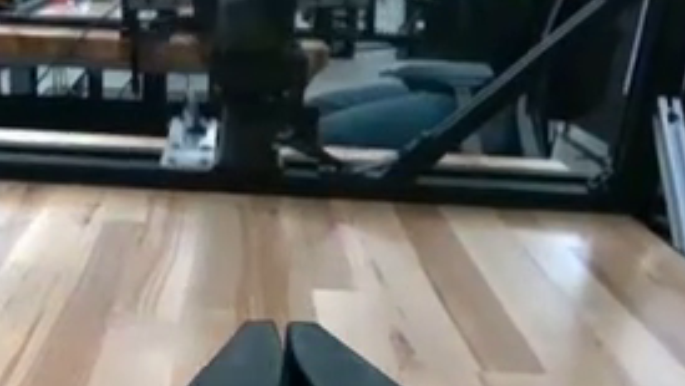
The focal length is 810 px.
Seen from the camera, the point at <374, 332> lies at a depth of 52.3 centimetres.
Out of the point at <185, 120> and the point at <63, 280>, the one further from the camera is the point at <185, 120>.
Weighing the point at <484, 379> against the point at <469, 56> for camera distance, the nearer is the point at <484, 379>.
The distance between the lens and the point at <379, 95> is 214.1 centimetres.
From the viewpoint of this photo, the point at <414, 31> is 214.1 centimetres away.
